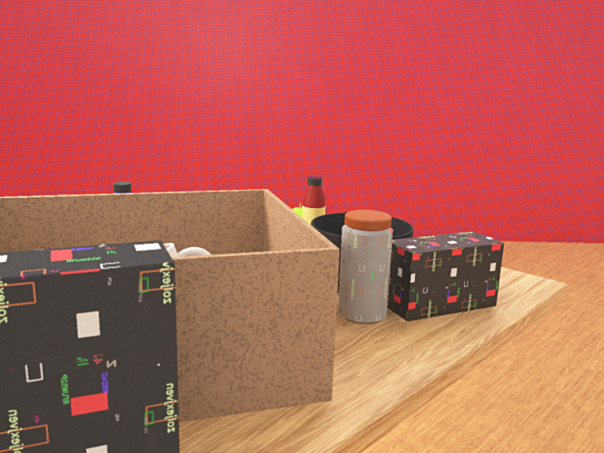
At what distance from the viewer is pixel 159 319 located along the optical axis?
0.421m

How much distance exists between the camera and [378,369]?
2.269 feet

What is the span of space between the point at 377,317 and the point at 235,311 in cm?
30.2

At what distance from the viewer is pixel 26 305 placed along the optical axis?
15.09 inches

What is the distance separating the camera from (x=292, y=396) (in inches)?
23.95

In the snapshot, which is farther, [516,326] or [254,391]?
[516,326]

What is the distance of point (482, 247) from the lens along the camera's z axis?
85.1 centimetres

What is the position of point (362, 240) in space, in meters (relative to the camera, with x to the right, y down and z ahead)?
(0.081, 0.019, 0.778)

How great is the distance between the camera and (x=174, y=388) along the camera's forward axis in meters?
0.439

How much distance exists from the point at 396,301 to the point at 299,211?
392mm

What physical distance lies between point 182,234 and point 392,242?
304 mm

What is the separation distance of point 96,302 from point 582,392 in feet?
7.991

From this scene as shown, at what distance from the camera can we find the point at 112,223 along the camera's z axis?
0.796 meters

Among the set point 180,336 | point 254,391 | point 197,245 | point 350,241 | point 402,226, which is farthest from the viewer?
point 402,226

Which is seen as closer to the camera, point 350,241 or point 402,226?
point 350,241

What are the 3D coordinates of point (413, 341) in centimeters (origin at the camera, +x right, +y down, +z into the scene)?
(14.7, 15.1, 76.8)

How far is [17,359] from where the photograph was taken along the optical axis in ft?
1.279
